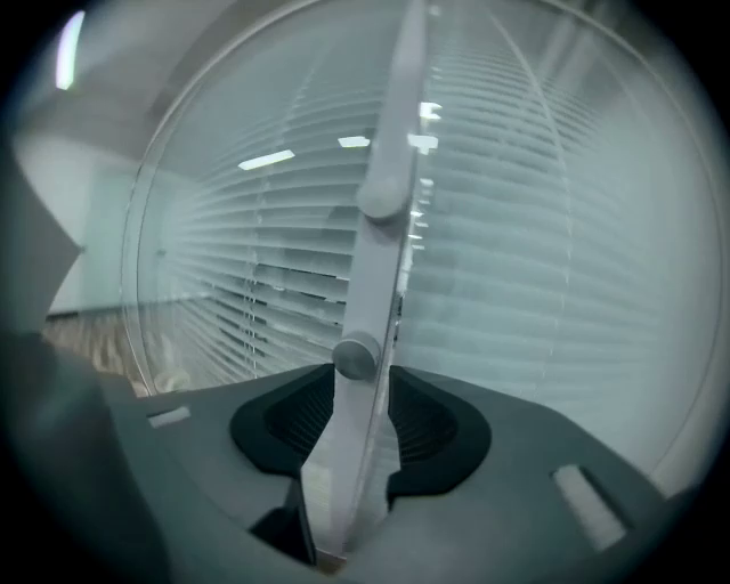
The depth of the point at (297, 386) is 6.7 centimeters.
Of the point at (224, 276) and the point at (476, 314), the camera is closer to the point at (476, 314).
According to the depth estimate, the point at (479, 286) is 12.1 centimeters from the camera.
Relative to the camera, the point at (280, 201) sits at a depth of 17.1 centimeters.
